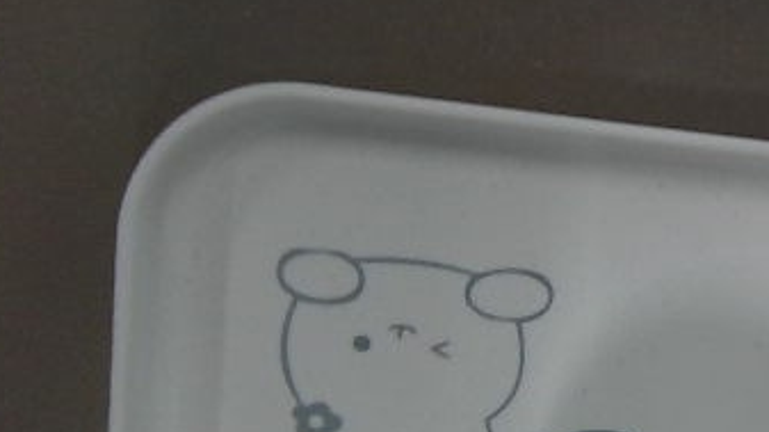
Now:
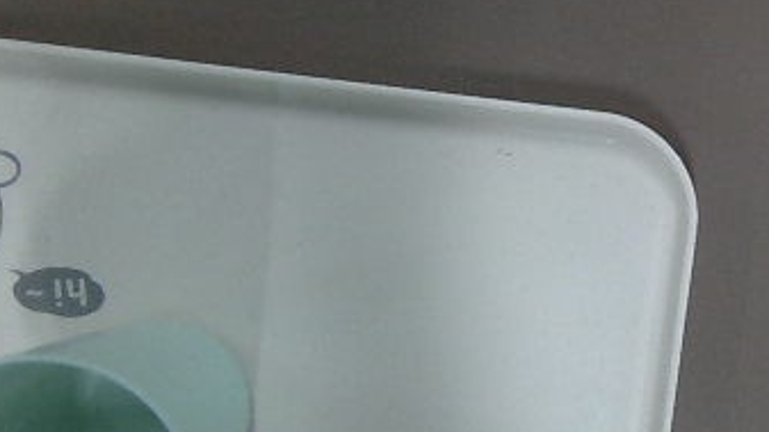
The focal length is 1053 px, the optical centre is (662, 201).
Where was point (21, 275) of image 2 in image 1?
out of view
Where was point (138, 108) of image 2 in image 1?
[719, 210]
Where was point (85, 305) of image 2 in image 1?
out of view
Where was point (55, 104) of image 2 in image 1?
[607, 205]
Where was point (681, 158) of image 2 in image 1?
out of view
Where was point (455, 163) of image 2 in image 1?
out of view
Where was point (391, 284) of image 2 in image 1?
out of view
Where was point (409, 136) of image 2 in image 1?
out of view
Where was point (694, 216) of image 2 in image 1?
out of view
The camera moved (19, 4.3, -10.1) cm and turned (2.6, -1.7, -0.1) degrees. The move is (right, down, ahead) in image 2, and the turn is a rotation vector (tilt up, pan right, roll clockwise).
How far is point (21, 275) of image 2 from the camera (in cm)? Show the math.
Same point in image 1: out of view, so can't triangulate
Estimated depth ≈ 34.5 cm
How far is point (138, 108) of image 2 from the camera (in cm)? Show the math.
Same point in image 1: (719, 210)
Lens distortion: small
Without the rotation = (719, 210) rotated by (-2.6, 1.7, 0.1) degrees = (750, 258)
Parallax in x = 750 - 138 = 612 px
Pixels from centre = 750 - 662 = 88 px
Depth = (focal length * move right - pixels from centre * move ahead) / parallax = (1053 * 19 - 88 * (-10.1)) / 612 = (20007 - (-888.8)) / 612 = 20895.8 / 612 = 34.1 cm
